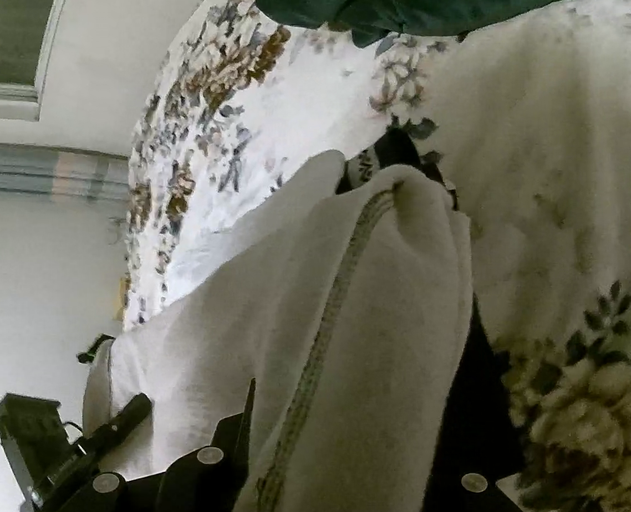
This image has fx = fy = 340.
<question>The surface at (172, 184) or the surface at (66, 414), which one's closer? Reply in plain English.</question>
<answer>Of the surface at (66, 414) and the surface at (172, 184), the camera is closer to the surface at (172, 184).</answer>
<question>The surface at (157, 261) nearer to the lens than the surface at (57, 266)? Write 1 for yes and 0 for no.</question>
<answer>1</answer>
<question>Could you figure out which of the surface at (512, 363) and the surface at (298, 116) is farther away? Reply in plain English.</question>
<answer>Measured from the camera, the farther of the surface at (512, 363) and the surface at (298, 116) is the surface at (298, 116).</answer>
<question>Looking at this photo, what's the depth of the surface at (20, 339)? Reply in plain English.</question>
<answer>The surface at (20, 339) lies at roughly 47.7 inches from the camera.</answer>
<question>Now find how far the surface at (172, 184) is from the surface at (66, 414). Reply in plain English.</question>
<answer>The Euclidean distance from the surface at (66, 414) to the surface at (172, 184) measures 61.4 inches.</answer>
